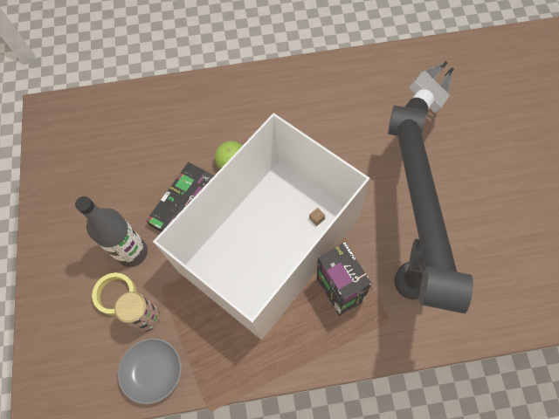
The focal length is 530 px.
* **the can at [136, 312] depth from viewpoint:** 43.6 inches
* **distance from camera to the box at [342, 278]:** 41.7 inches
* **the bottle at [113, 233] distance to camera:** 43.2 inches
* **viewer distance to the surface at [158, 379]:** 46.0 inches
